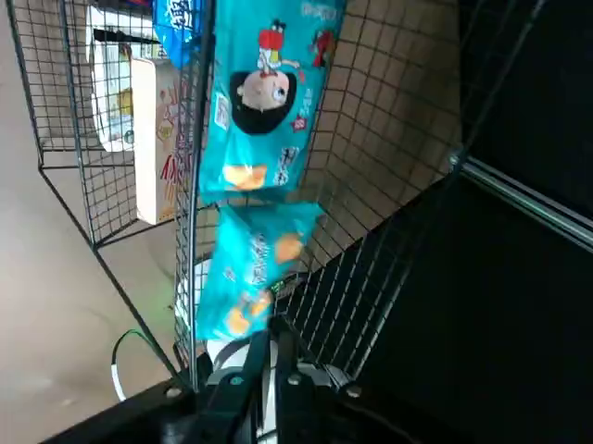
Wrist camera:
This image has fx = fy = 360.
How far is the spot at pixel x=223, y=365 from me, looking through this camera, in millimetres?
502 millimetres
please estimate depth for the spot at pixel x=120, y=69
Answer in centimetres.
39.7 centimetres
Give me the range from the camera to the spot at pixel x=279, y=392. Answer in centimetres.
10.5 centimetres
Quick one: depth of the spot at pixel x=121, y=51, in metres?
0.387 metres
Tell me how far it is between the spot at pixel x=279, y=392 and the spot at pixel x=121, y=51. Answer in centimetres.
41.3 centimetres
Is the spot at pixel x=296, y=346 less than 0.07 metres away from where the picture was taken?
no
